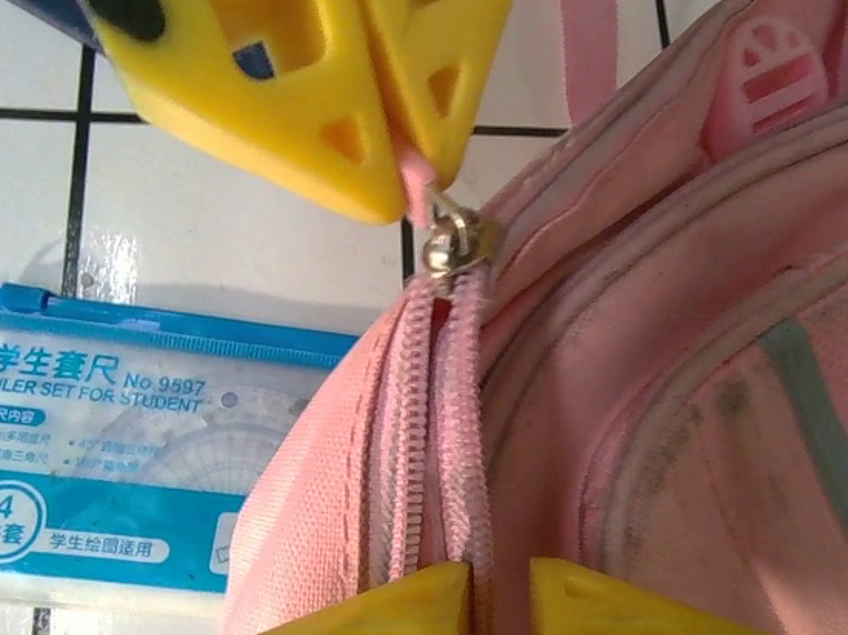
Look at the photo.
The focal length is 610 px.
**Where's the pink strap at (588, 14) relative to the claw, left or right?**
Right.

**how much do we shift the wrist sideways to center the fingers on the blue pack at (140, 418)
Report lengths in centimetres.**
Left 9.8 cm.

**can u tell if the bag at (694, 388) is left or right of gripper**
Right.

**What's the remaining forward stroke to the blue pack at (140, 418), in centimetres?**
Approximately 7.6 cm.

**How much farther forward along the gripper's pointing direction is the bag at (694, 388) than the fingertips, in centimetres?**
Approximately 2.6 cm.

